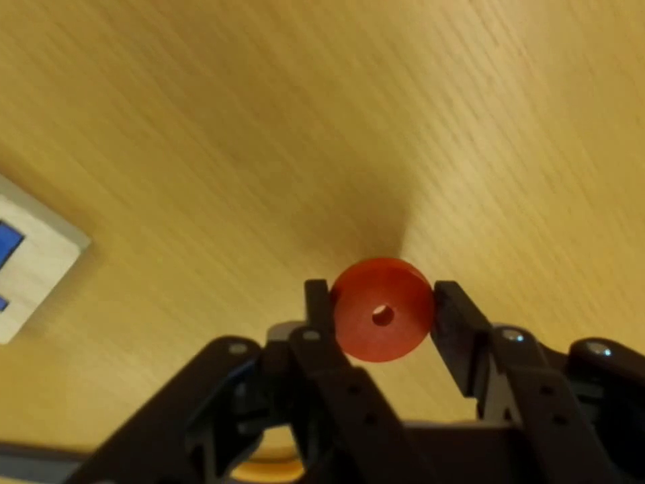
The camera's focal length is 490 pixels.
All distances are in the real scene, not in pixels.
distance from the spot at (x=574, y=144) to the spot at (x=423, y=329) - 0.09 meters
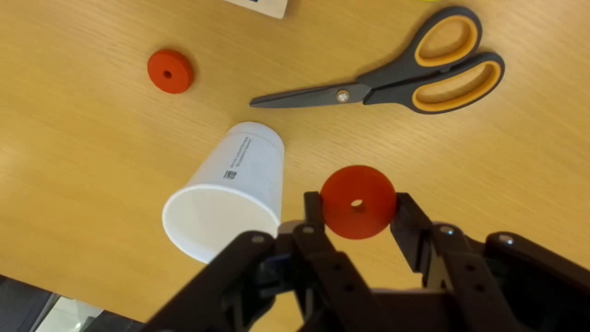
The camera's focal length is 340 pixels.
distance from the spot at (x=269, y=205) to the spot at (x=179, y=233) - 0.08 meters
